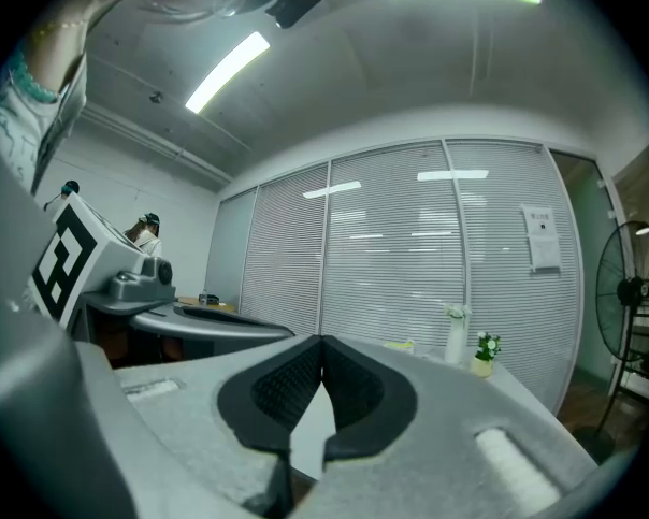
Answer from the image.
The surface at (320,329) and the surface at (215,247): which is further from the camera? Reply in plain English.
Of the two, the surface at (320,329) and the surface at (215,247), the farther is the surface at (215,247).

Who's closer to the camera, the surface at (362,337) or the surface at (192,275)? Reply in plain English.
Comparing the surface at (362,337) and the surface at (192,275), the smaller distance from the camera belongs to the surface at (362,337).

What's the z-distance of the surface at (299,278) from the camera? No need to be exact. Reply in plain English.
The surface at (299,278) sits 1.5 metres from the camera.

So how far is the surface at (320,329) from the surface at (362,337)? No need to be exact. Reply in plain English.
The distance of the surface at (320,329) from the surface at (362,337) is about 0.4 metres.

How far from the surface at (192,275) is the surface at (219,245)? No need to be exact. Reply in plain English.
Straight-line distance, the surface at (219,245) to the surface at (192,275): 0.7 metres.

